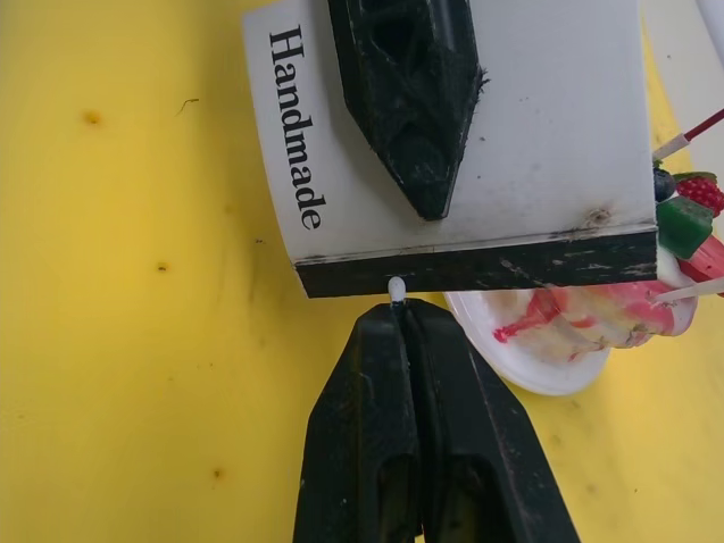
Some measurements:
distance camera to the match at [397, 290]: 10.5 centimetres
distance camera to the matchbox at [544, 147]: 8.8 centimetres
distance camera to point [130, 384]: 12.9 centimetres
distance camera to point [424, 353]: 7.6 centimetres
